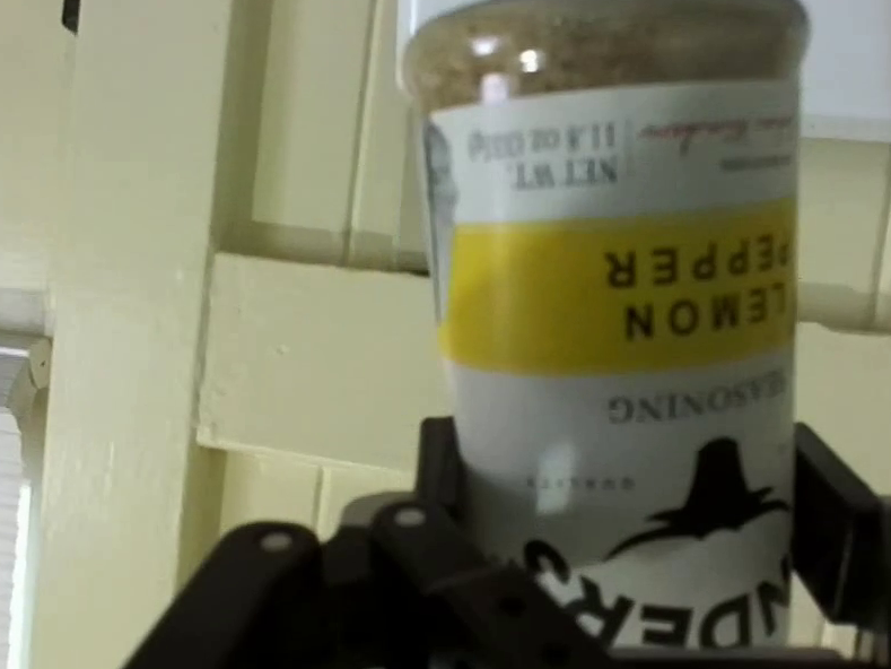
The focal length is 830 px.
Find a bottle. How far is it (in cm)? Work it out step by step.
Position in the image: (613, 414)
Edge pixels: (434, 305), (795, 316)
Apparent span = sqrt((795 - 434)^2 + (316 - 305)^2) = 361 px
True span: about 6.0 cm
Depth = focal length * true span / apparent span = 830 * 6.0 / 361 = 13.8 cm
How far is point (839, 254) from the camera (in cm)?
36.7
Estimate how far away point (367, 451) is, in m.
0.410
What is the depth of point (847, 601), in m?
0.132
